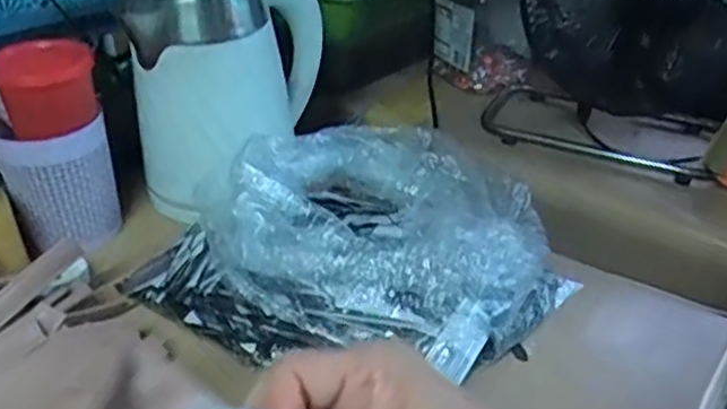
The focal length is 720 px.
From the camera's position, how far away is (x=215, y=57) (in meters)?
0.620

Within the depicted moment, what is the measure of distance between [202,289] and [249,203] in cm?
8.5

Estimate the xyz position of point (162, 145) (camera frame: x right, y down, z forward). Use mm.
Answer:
(-182, -53, 665)

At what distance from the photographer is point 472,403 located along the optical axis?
273 millimetres

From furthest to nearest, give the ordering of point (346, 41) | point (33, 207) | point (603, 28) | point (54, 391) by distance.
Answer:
1. point (346, 41)
2. point (603, 28)
3. point (33, 207)
4. point (54, 391)

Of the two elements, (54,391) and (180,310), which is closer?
(54,391)

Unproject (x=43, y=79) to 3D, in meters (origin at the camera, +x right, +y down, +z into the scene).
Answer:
(-0.257, -0.100, 0.599)

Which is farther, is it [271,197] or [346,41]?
[346,41]

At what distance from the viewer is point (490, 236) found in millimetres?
507

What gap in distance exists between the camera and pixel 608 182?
82.2cm

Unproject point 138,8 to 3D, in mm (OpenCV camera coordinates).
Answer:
(-189, -164, 625)

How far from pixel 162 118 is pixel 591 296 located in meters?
0.420

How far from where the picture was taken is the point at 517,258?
1.627 ft

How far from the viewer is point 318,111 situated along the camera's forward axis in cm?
101.7

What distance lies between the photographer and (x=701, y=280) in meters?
0.756

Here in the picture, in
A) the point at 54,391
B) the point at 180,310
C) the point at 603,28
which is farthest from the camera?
the point at 603,28

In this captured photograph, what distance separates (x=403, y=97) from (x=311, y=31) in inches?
10.57

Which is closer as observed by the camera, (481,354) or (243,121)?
(481,354)

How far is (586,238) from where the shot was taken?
0.828 metres

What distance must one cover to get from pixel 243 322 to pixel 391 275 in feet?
0.429

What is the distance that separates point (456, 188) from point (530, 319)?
0.426 ft

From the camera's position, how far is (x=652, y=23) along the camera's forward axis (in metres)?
0.743

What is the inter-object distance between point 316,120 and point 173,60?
41.2 centimetres
